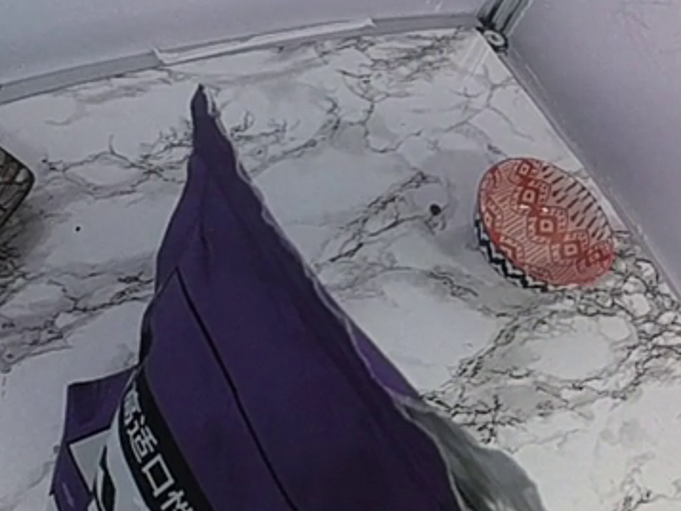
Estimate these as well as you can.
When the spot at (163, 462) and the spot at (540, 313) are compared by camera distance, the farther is the spot at (540, 313).
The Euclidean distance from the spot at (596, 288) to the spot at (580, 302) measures 2.5 cm.
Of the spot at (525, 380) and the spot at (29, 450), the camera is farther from the spot at (525, 380).
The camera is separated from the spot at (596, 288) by 51.8 cm.
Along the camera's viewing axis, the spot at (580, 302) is 50.5 cm out.
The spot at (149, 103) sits 50.6 cm from the camera.
